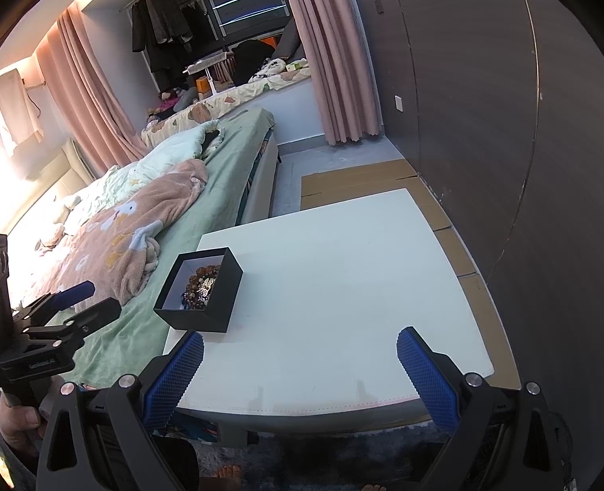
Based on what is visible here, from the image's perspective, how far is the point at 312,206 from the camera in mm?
1282

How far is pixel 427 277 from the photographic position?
300 mm

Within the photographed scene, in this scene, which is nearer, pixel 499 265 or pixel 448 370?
pixel 448 370

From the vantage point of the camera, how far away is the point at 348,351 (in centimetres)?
26.3

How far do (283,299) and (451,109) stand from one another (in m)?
0.887

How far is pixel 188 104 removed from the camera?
1.943 m

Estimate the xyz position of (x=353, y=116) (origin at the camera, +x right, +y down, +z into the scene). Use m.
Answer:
(0.363, -0.910, 1.537)

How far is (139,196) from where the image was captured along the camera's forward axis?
63.7 cm

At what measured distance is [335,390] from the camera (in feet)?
0.760

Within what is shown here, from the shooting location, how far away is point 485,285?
0.688 m

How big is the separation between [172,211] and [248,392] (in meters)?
0.557

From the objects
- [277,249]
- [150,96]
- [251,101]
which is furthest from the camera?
[150,96]

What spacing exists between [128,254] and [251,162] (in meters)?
0.713

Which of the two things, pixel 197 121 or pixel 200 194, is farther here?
pixel 197 121

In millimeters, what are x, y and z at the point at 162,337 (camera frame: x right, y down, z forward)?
(-240, 155, 350)

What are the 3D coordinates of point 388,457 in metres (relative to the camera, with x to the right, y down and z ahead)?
(0.223, 0.530, 0.418)

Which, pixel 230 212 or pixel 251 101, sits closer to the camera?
pixel 230 212

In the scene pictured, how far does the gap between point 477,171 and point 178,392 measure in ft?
2.969

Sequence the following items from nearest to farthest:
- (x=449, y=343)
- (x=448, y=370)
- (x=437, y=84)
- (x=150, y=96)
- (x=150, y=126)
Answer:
(x=448, y=370), (x=449, y=343), (x=437, y=84), (x=150, y=126), (x=150, y=96)

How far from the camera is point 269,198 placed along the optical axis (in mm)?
1235

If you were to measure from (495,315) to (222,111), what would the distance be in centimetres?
204.4

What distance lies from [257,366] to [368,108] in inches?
69.12

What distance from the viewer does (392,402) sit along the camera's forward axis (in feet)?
0.663
